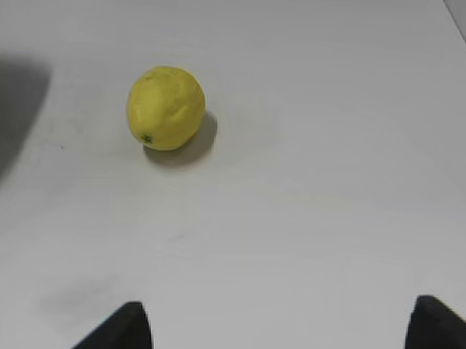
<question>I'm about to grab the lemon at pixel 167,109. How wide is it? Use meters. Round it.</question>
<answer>0.06 m</answer>
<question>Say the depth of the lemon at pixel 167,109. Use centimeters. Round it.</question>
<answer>39 cm</answer>
